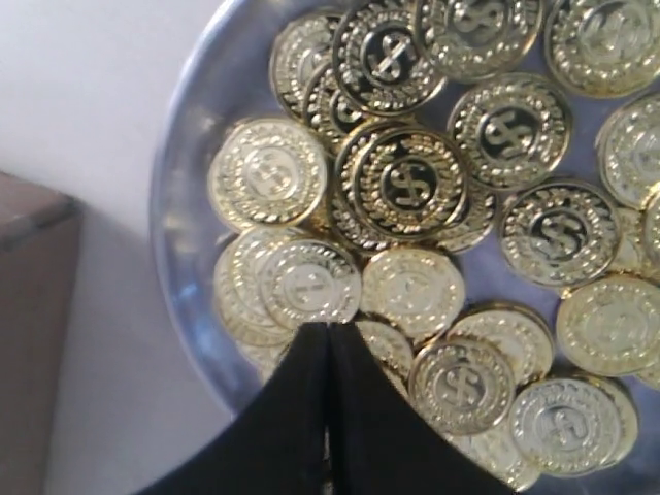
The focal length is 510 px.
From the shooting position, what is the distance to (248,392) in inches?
6.68

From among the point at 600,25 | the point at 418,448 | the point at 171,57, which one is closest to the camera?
the point at 418,448

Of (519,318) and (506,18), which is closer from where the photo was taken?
(506,18)

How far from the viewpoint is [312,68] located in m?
0.142

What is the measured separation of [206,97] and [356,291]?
0.074 m

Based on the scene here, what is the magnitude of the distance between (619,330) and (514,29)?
9.3 cm

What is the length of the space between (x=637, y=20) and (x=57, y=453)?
0.250 m

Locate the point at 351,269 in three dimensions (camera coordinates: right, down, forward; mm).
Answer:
(7, 14, 155)

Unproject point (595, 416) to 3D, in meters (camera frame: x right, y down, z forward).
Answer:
(0.083, 0.059, 0.159)

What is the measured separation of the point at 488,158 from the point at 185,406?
140 millimetres

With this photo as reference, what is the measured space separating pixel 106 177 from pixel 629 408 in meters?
0.181

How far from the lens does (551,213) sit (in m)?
0.147

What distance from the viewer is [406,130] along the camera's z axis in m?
0.142

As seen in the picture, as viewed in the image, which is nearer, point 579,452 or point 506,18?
point 506,18

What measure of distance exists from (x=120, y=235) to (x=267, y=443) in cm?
12.4

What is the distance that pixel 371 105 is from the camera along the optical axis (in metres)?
0.142

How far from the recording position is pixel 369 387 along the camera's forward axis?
3.42 inches

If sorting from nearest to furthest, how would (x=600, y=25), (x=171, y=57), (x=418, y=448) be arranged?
1. (x=418, y=448)
2. (x=600, y=25)
3. (x=171, y=57)

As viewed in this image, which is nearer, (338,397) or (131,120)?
(338,397)

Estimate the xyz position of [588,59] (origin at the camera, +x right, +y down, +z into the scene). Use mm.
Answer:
(67, -42, 132)

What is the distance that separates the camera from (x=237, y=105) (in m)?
0.149

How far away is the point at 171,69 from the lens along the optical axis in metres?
0.154

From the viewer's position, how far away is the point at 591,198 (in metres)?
0.144
